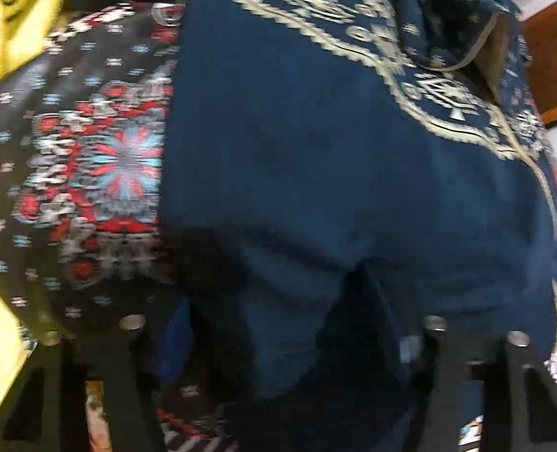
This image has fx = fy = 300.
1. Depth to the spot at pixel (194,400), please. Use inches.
Estimated at 4.1 inches.
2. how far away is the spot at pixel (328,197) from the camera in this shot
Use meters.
I'd estimate 0.107 meters.
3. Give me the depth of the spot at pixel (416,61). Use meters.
Estimated at 0.147 meters.
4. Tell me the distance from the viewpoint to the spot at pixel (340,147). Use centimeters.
About 11.1 centimeters.
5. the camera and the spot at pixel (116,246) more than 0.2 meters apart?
no
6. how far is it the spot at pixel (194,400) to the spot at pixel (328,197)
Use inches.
I'd say 3.8 inches.
